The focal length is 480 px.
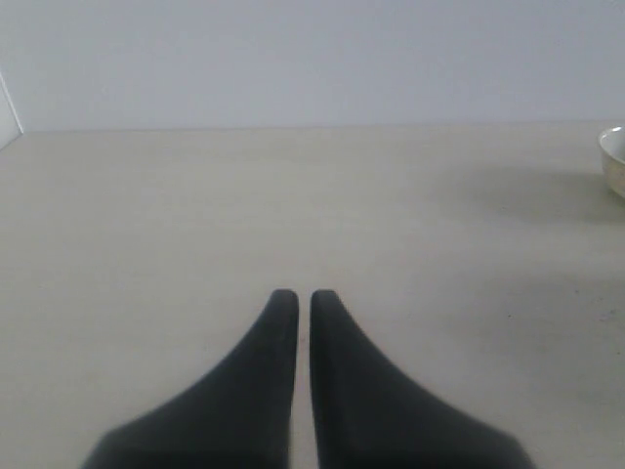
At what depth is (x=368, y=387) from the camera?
0.239 ft

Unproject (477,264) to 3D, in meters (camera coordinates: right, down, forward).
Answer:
(0.145, 0.045, 0.419)

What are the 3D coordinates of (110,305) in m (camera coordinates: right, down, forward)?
(-0.164, 0.076, 0.398)

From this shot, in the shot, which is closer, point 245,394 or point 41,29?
point 245,394

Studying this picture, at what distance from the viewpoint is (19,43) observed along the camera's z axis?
631 mm

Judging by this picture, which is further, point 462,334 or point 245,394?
point 462,334

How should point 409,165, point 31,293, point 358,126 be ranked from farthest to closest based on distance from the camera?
point 358,126, point 409,165, point 31,293

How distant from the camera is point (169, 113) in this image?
0.679 metres

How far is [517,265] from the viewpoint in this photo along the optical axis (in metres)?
0.417

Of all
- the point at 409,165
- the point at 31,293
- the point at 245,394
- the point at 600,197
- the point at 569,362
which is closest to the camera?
the point at 245,394

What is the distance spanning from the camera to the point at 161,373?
1.106ft

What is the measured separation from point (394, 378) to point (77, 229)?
487 millimetres

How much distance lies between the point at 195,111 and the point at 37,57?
21.2 cm

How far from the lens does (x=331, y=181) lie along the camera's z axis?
1.819 feet

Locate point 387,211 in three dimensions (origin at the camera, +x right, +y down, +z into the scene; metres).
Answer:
(0.079, -0.001, 0.497)

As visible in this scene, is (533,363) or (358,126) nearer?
(533,363)

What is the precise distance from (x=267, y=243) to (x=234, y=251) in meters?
0.031

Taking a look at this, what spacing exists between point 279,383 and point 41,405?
0.317m

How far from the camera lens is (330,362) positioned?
0.082 m

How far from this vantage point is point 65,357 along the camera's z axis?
35.4cm

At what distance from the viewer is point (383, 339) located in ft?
1.161

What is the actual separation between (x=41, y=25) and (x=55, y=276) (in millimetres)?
366

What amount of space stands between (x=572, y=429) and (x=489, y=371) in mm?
56
